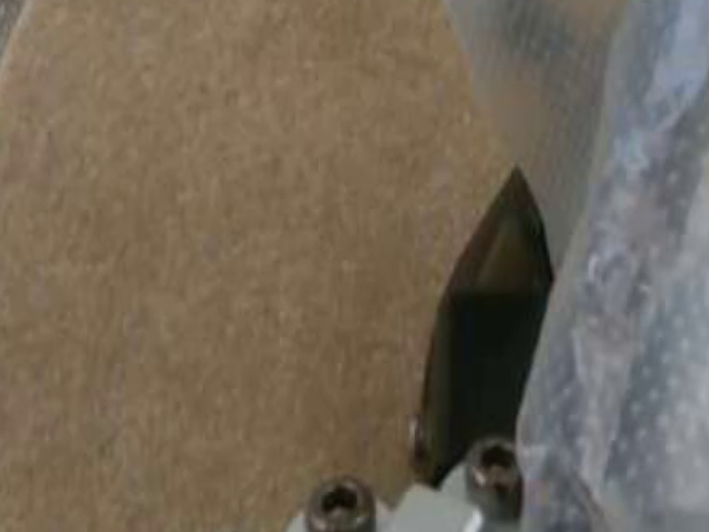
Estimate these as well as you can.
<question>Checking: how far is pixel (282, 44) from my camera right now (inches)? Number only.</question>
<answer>18.1</answer>
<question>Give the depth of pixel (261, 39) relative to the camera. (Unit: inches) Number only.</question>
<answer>18.1</answer>
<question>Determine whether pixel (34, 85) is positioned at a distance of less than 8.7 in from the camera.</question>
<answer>no</answer>
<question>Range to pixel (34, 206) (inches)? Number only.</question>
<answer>16.5</answer>
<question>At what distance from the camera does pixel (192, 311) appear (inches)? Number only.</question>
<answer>16.0</answer>
